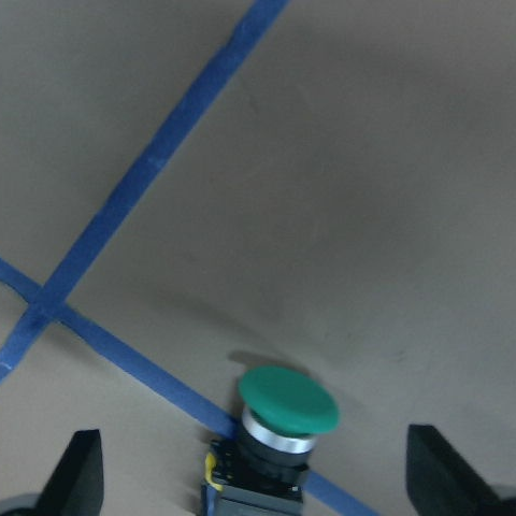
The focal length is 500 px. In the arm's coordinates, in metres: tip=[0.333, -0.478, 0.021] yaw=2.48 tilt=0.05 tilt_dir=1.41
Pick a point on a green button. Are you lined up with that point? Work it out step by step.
Green button: pixel (290, 403)
Spot straight below the gripper: (242, 395)
Error right in the image ≈ 0.018 m
Error up in the image ≈ -0.002 m
Image right, in the arm's axes = (cos(yaw), sin(yaw)) = (cos(2.48), sin(2.48)) = (-0.789, 0.614)
Image up, in the arm's axes = (-sin(yaw), cos(yaw)) = (-0.614, -0.789)
Move = error right · image right + error up · image up = 0.018 · (-0.789, 0.614) + (-0.002) · (-0.614, -0.789) = (-0.013, 0.013) m
New position = tip + move = (0.333, -0.478) + (-0.013, 0.013) = (0.320, -0.465) m
Distance to move = √((-0.013)² + 0.013²) = 0.018 m
Lined up (within 0.02 m)? 0.018 < 0.02, so yes
